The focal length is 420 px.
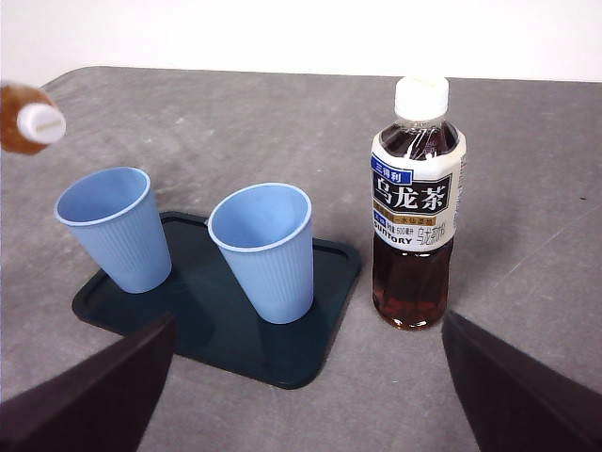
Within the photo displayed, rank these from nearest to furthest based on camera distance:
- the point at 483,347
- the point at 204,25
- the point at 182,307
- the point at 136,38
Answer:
the point at 483,347, the point at 182,307, the point at 204,25, the point at 136,38

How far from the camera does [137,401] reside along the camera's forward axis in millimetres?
101

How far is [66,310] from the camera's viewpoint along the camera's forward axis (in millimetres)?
436

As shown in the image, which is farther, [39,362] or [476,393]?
[39,362]

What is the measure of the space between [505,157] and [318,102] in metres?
0.309

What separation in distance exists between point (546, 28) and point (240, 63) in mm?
514

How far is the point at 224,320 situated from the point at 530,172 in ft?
1.257

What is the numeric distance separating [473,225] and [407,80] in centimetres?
24.5

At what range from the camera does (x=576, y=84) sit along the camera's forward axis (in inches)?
24.74

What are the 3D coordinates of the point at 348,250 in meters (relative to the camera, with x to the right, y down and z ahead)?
(0.041, 0.027, 0.435)

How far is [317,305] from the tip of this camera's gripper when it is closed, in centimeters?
27.3

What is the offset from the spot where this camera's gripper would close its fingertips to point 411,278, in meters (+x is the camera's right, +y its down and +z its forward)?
(0.077, 0.011, 0.199)

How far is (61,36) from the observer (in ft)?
2.980

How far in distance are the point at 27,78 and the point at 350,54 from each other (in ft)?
2.653

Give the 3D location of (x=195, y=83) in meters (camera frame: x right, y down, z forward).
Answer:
(-0.218, -0.272, 0.818)

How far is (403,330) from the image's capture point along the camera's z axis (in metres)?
0.367

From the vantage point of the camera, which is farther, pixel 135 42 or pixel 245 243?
pixel 135 42

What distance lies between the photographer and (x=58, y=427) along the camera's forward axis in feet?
0.243

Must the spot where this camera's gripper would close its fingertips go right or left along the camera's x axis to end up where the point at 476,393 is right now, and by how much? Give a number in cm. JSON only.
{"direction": "right", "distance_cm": 3.9}

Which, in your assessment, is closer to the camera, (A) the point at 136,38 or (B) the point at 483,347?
(B) the point at 483,347

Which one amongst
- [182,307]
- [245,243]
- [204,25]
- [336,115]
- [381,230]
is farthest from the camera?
[204,25]

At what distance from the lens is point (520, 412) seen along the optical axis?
84 millimetres

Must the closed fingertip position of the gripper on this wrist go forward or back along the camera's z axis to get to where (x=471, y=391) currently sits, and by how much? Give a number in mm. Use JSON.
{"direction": "back", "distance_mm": 19}

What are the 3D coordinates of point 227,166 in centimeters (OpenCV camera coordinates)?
(-11.4, -8.2, 59.4)

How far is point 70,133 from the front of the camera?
73.3cm

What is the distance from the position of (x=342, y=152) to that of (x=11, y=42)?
881 millimetres

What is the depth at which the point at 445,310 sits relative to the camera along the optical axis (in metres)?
0.377
